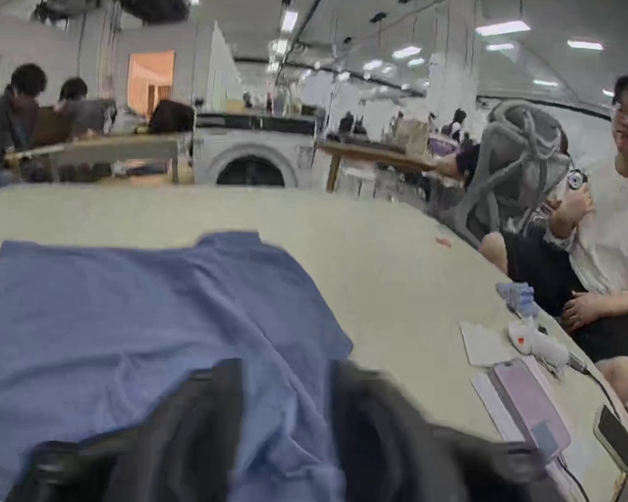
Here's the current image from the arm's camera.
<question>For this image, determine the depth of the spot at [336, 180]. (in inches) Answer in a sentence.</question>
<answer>The spot at [336, 180] has a depth from the camera of 53.9 inches.</answer>
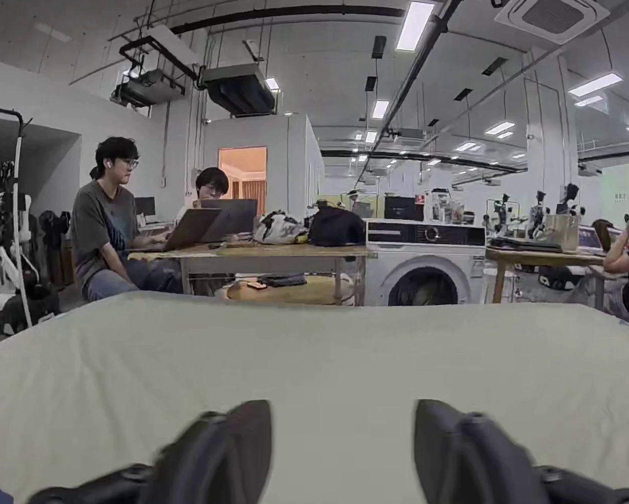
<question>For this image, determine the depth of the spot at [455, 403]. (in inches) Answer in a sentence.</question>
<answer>The spot at [455, 403] has a depth from the camera of 15.3 inches.</answer>
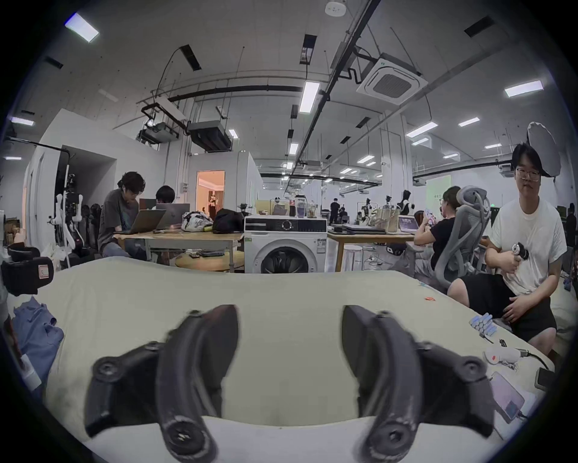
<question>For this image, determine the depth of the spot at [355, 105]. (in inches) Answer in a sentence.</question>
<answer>The spot at [355, 105] has a depth from the camera of 196.7 inches.</answer>
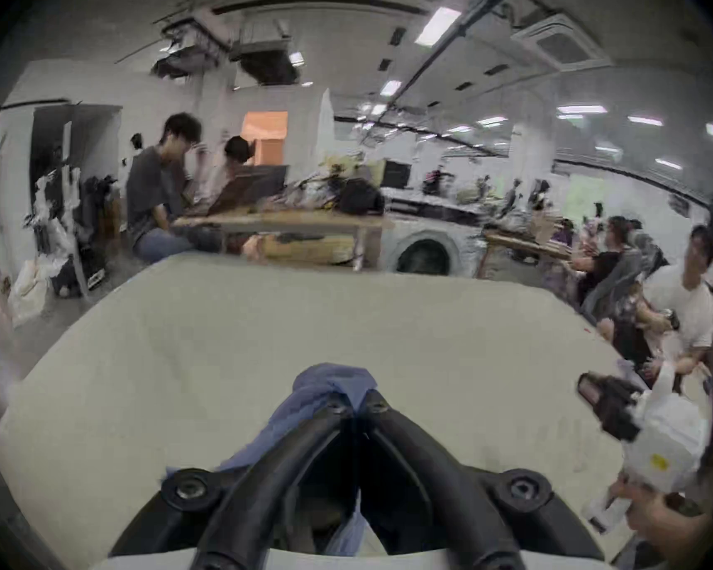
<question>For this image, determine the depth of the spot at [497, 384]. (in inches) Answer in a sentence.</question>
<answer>The spot at [497, 384] has a depth from the camera of 18.0 inches.</answer>
